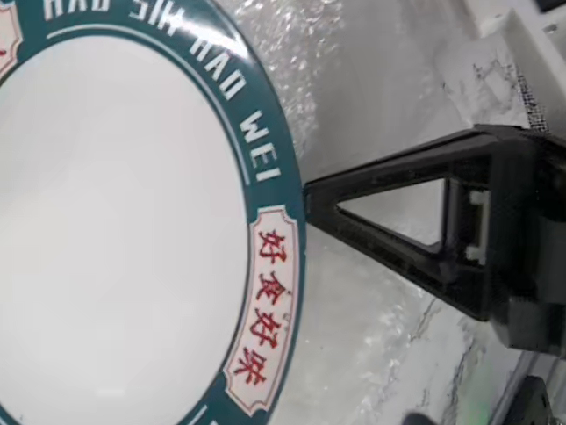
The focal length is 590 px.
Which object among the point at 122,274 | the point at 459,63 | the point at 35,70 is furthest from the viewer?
the point at 459,63

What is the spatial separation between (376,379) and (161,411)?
164 mm

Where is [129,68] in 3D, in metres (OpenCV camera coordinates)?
(-0.056, -0.049, 0.210)

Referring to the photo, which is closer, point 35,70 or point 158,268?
point 35,70

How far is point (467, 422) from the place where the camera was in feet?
1.483

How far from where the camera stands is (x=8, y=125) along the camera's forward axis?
6.69 inches

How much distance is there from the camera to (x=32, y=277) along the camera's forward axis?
180 millimetres

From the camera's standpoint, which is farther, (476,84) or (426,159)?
(476,84)

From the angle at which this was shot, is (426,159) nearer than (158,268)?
No

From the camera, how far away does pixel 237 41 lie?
0.246 m

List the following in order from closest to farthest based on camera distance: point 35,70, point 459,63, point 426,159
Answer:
point 35,70 < point 426,159 < point 459,63

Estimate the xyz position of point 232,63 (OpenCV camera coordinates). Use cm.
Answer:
(-2.1, -5.8, 24.5)

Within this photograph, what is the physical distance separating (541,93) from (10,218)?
7.88 inches

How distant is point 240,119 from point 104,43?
73 mm

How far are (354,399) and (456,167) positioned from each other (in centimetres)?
13.7

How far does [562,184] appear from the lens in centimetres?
23.9

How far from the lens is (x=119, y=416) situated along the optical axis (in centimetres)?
20.9

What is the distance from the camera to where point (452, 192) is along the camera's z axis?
261 millimetres

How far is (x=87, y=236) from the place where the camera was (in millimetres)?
198

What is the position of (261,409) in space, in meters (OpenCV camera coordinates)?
(-0.012, 0.070, 0.251)

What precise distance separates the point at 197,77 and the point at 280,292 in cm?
9.3

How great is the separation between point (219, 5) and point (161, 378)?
147 mm

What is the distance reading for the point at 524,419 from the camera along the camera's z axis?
499 mm
